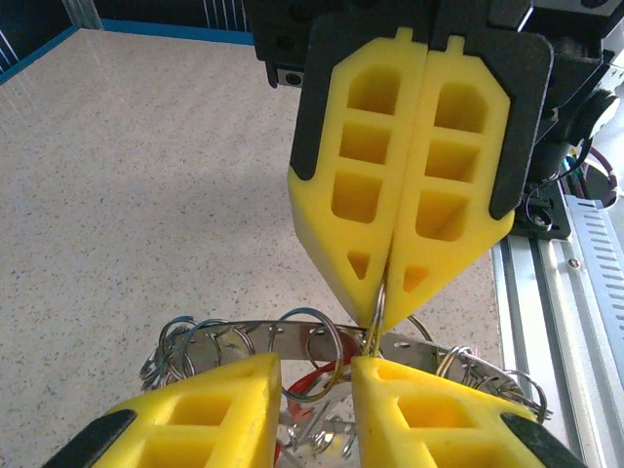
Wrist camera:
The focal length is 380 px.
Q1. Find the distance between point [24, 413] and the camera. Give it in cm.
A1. roughly 27.9 cm

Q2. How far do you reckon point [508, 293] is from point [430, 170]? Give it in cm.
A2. roughly 30.8 cm

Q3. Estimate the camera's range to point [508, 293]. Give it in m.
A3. roughly 0.346 m

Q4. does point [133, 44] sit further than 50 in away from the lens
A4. nope

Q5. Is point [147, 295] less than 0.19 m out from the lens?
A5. nope

